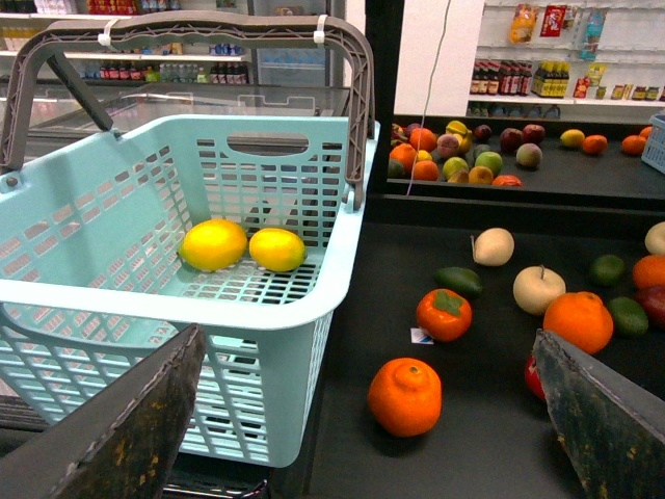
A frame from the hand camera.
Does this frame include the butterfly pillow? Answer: no
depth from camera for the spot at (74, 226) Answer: 37.5cm
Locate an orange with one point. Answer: (405, 395)
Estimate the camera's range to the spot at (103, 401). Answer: 7.2cm
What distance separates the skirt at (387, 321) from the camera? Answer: I don't see the skirt anywhere in the frame.
